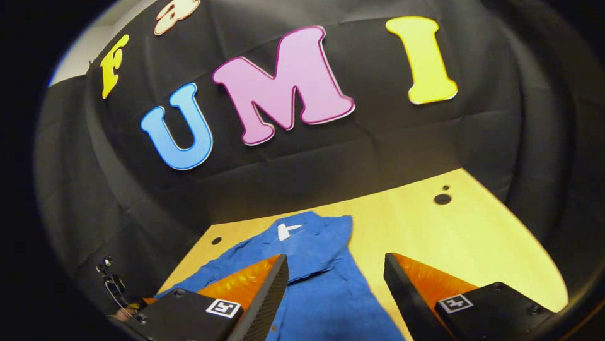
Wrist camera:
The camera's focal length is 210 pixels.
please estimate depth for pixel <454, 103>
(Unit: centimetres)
approx. 43.5 centimetres
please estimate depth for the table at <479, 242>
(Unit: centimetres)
approx. 26.8 centimetres
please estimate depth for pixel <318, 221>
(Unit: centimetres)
approx. 58.7 centimetres
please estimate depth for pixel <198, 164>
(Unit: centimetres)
approx. 68.7 centimetres
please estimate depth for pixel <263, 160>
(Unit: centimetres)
approx. 64.6 centimetres
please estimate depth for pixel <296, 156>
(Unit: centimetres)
approx. 62.0 centimetres
